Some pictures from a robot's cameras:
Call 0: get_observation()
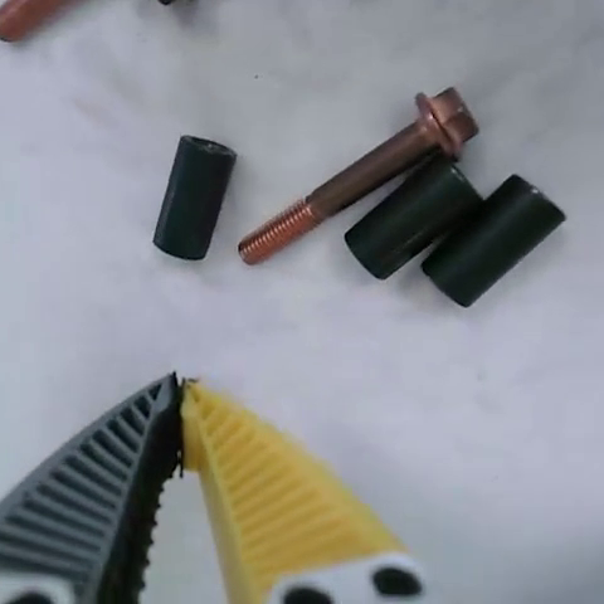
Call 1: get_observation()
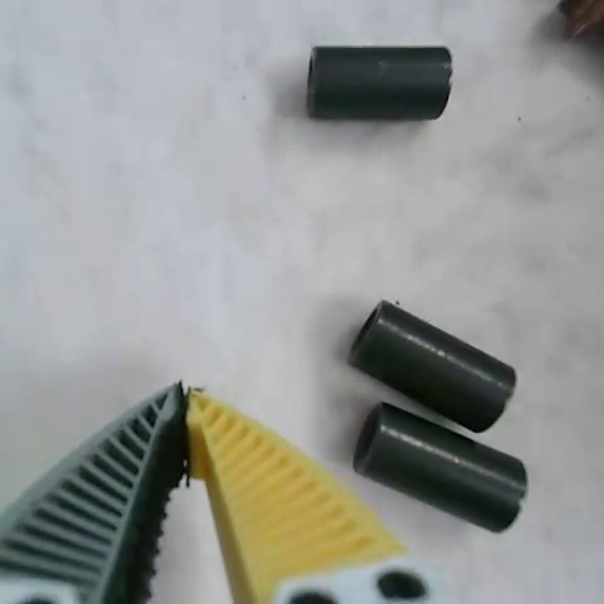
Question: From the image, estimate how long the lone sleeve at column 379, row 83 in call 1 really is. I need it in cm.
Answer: Tip to tip, the lone sleeve at column 379, row 83 in call 1 measures about 4cm.

